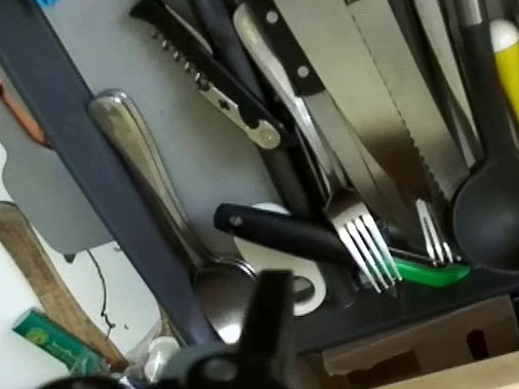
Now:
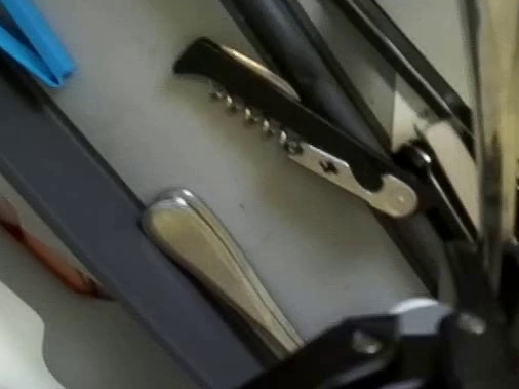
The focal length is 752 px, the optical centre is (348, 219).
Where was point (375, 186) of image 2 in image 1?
[253, 125]
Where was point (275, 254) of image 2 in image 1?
[177, 149]
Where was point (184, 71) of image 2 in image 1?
[136, 16]
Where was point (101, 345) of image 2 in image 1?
[43, 178]
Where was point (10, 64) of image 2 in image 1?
out of view
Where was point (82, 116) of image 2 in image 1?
[61, 25]
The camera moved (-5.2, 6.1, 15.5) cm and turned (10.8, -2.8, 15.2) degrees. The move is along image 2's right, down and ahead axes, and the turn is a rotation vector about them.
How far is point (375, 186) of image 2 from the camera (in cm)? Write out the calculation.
Match in image 1: (253, 125)
Lens distortion: small
Without the rotation = (253, 125) rotated by (-10.8, 2.8, -15.2) degrees = (288, 289)
Parallax in y = 289 − 186 = 103 px
Pixels from centre = 289 − 219 = 70 px
Depth = (focal length × move down − pixels from centre × move ahead) ÷ parallax = (752 × 6.1 − 70 × 15.5) ÷ 103 = (4587.2 − 1085) ÷ 103 = 3502.2 ÷ 103 = 34.0 cm
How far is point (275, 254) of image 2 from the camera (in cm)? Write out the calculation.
Match in image 1: (177, 149)
Lens distortion: small
Without the rotation = (177, 149) rotated by (-10.8, 2.8, -15.2) degrees = (221, 332)
Parallax in y = 332 − 254 = 78 px
Pixels from centre = 332 − 219 = 113 px
Depth = (focal length × move down − pixels from centre × move ahead) ÷ parallax = (752 × 6.1 − 113 × 15.5) ÷ 78 = (4587.2 − 1751.5) ÷ 78 = 2835.7 ÷ 78 = 36.4 cm
